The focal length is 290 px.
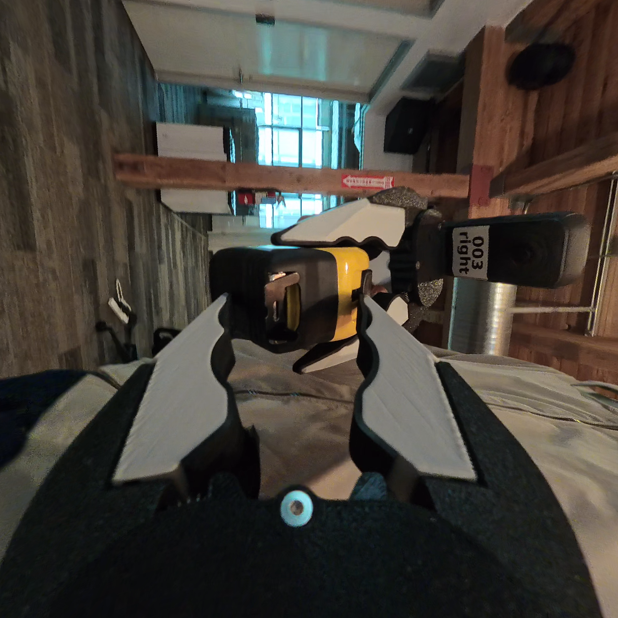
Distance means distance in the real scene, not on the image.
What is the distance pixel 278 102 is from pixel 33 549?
5.75m

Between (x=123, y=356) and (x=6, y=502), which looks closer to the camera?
(x=6, y=502)

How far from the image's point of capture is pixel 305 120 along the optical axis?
16.212 feet

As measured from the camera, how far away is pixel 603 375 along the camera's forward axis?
2077 mm

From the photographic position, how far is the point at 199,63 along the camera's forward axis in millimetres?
2985

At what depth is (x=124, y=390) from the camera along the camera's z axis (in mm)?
77

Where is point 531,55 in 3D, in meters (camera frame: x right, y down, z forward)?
(1.689, -1.921, 2.353)

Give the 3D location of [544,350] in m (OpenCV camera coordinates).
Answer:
(1.713, 0.312, 2.142)

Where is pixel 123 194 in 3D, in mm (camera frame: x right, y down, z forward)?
(-1452, -884, 2237)

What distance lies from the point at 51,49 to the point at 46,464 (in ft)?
7.31

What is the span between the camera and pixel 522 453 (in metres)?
0.07

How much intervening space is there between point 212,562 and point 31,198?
186.1 centimetres

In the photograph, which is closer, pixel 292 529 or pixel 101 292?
pixel 292 529

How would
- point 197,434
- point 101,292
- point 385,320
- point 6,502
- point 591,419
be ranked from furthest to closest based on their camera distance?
point 101,292 > point 591,419 > point 6,502 > point 385,320 > point 197,434

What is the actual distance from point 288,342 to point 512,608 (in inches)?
4.23

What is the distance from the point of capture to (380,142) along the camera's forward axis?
389.3 centimetres

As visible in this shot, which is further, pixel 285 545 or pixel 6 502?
pixel 6 502

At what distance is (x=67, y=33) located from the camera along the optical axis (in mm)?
1613

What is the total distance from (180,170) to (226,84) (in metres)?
1.82

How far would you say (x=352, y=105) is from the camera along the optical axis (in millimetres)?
4286

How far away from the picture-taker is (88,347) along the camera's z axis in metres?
1.69

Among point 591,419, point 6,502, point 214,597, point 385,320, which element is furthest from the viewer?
point 591,419

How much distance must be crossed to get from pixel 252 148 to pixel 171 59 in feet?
6.14
